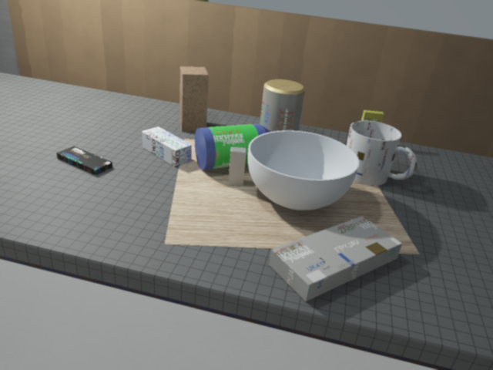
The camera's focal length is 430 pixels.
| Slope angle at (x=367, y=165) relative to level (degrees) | 88 |
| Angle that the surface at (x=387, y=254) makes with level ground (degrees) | 89 |
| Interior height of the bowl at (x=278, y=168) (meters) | 0.072 |
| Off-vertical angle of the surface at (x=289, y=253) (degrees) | 90 |
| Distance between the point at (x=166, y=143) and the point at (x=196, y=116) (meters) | 0.134 |
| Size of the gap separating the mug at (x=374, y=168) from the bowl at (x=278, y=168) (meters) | 0.038 |
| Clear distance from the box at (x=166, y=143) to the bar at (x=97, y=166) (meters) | 0.078 |
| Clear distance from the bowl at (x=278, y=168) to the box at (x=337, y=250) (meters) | 0.036 |
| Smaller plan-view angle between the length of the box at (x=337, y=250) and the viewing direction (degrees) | 53 |
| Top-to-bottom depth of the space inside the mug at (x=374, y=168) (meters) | 0.075 |
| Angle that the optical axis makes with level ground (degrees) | 30 |
